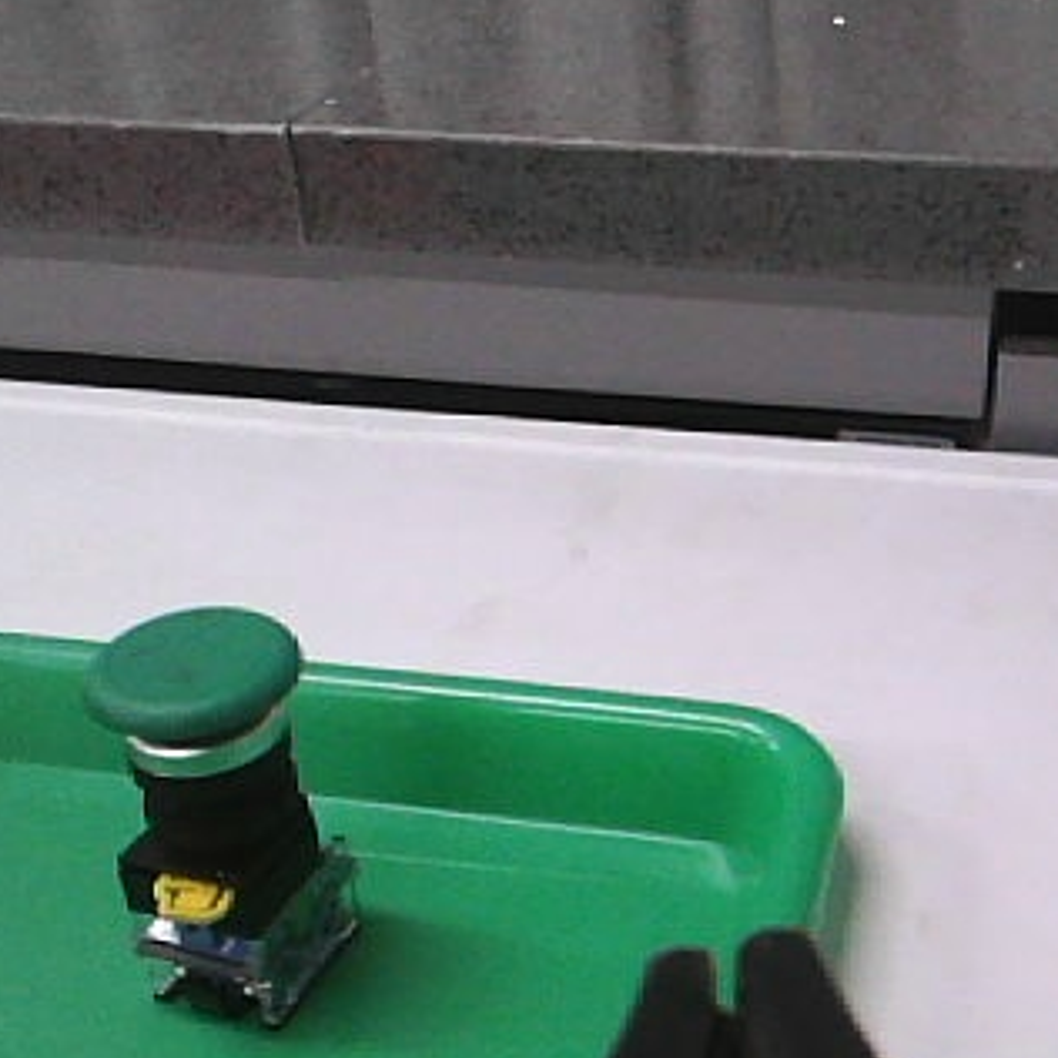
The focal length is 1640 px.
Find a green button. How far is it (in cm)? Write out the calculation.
Position in the image: (195, 674)
Edges: (88, 676), (296, 676)
Span in the image = 296 - 88 = 208 px
Physical span ≈ 3.7 cm
Distance from the camera = focal length × physical span / span in the image = 1640 × 3.7 / 208 = 29.2 cm
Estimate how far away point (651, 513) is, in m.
0.509
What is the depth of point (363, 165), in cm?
52.0
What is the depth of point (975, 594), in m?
0.466
